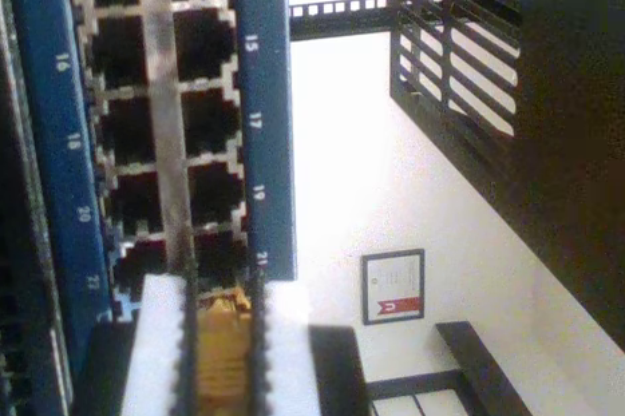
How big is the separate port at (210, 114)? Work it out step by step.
Real size ≈ 1.1 cm
Opposite edges: (208, 92), (214, 152)
Size in pixels = √((214 - 208)² + (152 - 92)²) = 60 px
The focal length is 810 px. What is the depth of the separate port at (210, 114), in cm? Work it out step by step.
Distance = focal length · real size / size in pixels = 810 · 1.1 / 60 = 14.9 cm
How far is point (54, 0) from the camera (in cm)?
12.9
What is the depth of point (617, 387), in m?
4.061
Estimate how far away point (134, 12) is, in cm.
13.2
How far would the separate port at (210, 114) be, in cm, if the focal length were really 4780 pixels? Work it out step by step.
Distance = focal length · real size / size in pixels = 4780 · 1.1 / 60 = 87.6 cm
